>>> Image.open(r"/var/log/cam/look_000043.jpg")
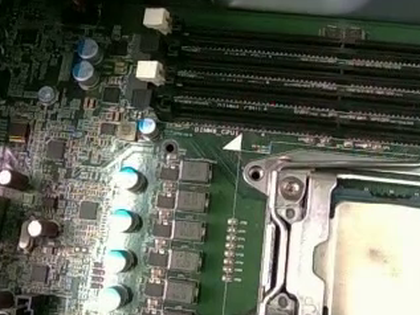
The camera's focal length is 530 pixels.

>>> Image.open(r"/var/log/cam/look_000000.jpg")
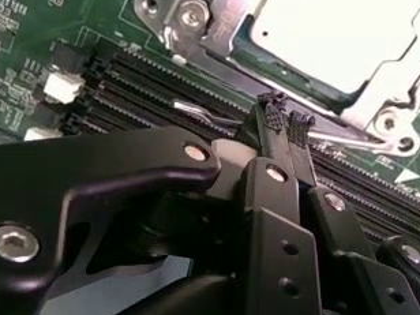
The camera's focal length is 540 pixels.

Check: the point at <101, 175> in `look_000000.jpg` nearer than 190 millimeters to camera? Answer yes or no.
Yes.
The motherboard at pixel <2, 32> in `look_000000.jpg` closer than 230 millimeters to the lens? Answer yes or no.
Yes.
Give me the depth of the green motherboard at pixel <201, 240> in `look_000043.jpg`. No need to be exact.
182 millimeters.
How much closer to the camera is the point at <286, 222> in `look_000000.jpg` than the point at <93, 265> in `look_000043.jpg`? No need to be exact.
87 millimeters.
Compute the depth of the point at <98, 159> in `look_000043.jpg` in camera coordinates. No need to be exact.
195 millimeters.
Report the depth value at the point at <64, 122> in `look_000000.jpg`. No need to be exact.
168 millimeters.
